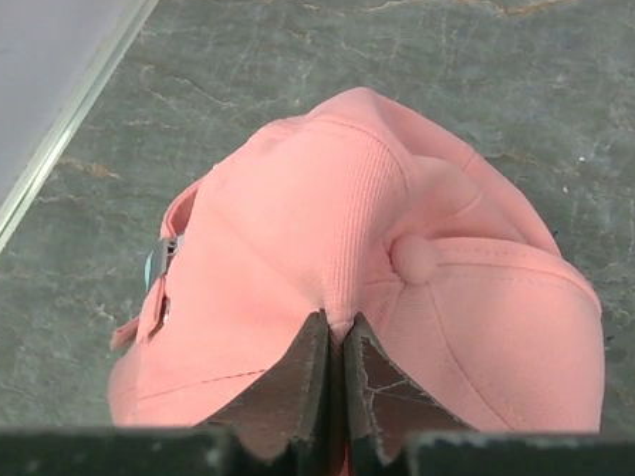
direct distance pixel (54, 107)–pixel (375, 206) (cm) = 49
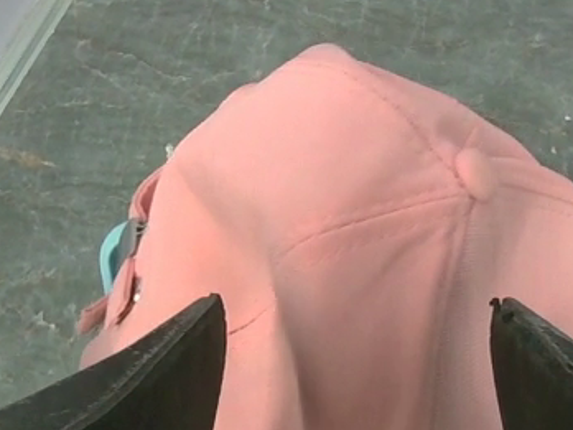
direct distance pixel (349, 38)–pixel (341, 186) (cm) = 34
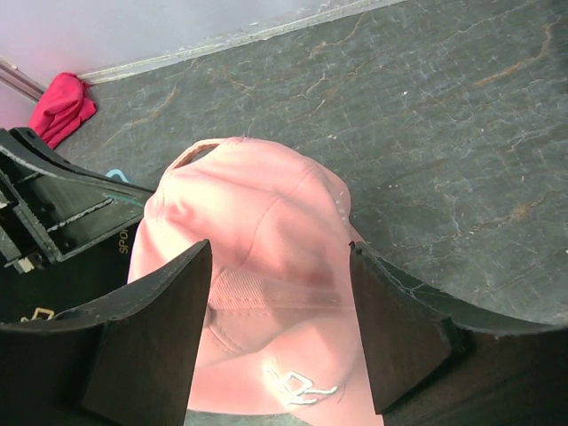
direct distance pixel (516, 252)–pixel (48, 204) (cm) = 42
